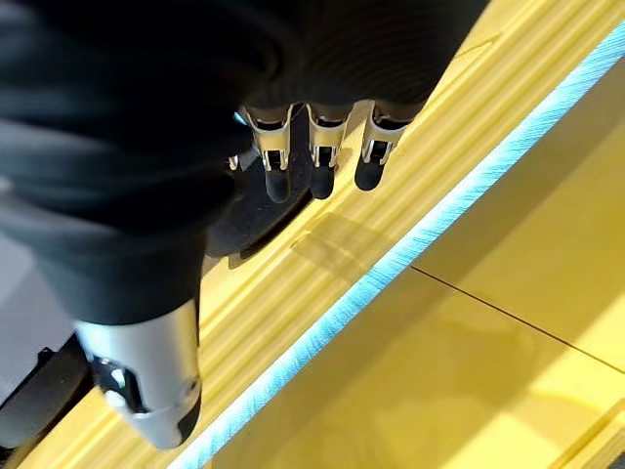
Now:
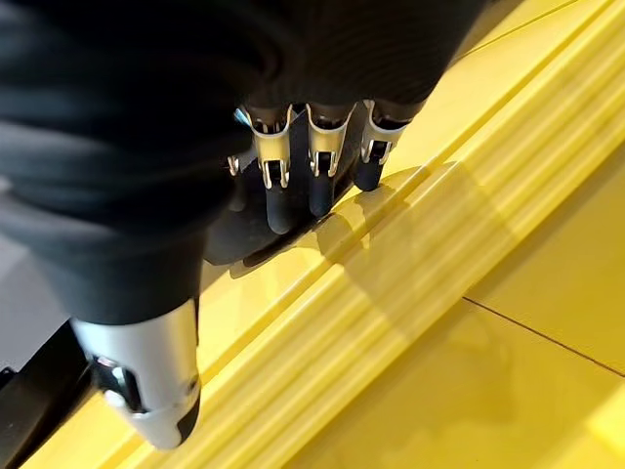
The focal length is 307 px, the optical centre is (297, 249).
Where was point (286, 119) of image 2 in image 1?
on the gripper
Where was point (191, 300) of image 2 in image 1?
on the gripper
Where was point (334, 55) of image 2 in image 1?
on the gripper
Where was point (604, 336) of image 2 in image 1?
[544, 308]
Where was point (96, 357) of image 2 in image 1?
on the gripper
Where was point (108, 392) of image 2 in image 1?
on the gripper
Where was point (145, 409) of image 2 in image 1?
on the gripper
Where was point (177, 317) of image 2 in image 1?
on the gripper
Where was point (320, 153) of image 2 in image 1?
on the gripper
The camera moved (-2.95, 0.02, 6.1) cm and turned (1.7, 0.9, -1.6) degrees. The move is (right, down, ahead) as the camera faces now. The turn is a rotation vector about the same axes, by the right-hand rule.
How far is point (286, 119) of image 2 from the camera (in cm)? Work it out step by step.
Same point in image 1: it moves with the camera, so can't triangulate
Depth ≈ 13.4 cm
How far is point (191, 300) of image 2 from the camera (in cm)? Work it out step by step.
Same point in image 1: it moves with the camera, so can't triangulate
Depth ≈ 7.1 cm
